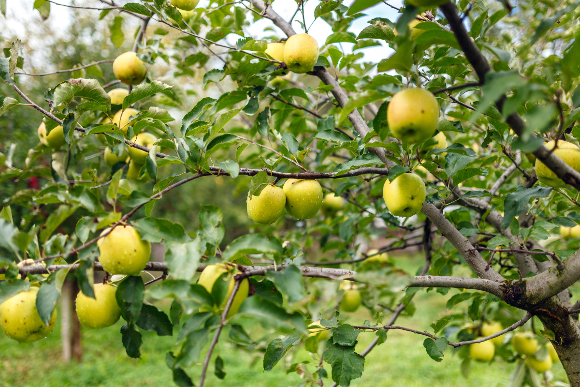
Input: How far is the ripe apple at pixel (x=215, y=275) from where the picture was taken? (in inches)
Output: 23.0 inches
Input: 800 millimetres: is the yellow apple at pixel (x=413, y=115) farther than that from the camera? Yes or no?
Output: No
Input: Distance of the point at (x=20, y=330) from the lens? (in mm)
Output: 660 millimetres
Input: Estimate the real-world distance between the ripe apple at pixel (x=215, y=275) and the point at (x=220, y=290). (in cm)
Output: 7.3 centimetres
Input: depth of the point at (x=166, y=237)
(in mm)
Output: 547 millimetres
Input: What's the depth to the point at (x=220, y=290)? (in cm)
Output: 51.5 centimetres
